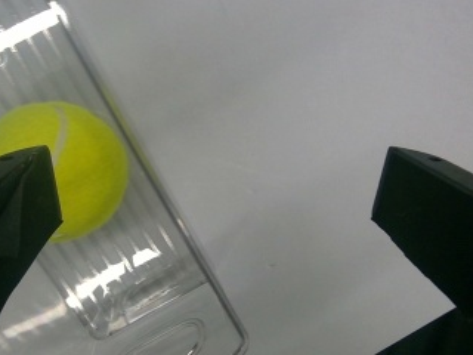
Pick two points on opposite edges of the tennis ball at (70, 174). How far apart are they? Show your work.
Actual size ≈ 6.4 cm
Endpoints: (7, 112), (112, 215)
Size in the image = √((112 − 7)² + (215 − 112)²) = 147 px
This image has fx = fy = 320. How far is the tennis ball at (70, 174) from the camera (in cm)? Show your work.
Depth = focal length × actual size ÷ size in the image = 320 × 6.4 ÷ 147 = 13.9 cm
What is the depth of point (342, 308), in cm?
24.1
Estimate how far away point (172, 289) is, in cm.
21.8
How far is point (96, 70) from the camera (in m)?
0.19
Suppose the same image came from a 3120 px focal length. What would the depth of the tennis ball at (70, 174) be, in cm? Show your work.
Depth = focal length × actual size ÷ size in the image = 3120 × 6.4 ÷ 147 = 135.8 cm
